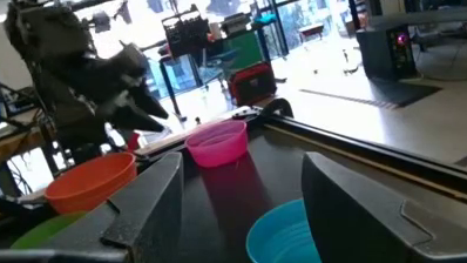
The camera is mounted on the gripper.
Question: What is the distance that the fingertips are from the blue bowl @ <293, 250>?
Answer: 11.8 inches

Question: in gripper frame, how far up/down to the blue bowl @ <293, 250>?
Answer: down 8.1 inches

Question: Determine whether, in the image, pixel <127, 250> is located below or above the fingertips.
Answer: below

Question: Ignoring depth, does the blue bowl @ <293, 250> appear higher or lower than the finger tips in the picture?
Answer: lower

